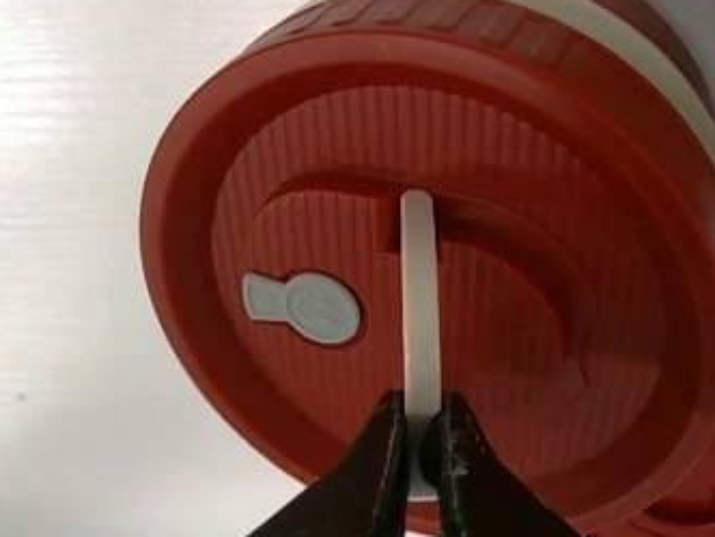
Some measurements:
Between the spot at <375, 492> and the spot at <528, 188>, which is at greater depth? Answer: When the spot at <375, 492> and the spot at <528, 188> are compared by camera distance, the farther is the spot at <528, 188>.
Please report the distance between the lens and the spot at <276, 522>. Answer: As far as I can tell, the spot at <276, 522> is 9.0 cm from the camera.
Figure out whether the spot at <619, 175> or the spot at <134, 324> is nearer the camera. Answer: Between the spot at <619, 175> and the spot at <134, 324>, the nearer to the camera turns out to be the spot at <619, 175>.
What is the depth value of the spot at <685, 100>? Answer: The camera sees the spot at <685, 100> at a depth of 14.5 cm.
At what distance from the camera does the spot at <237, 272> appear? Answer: The depth at the spot at <237, 272> is 16.9 cm.
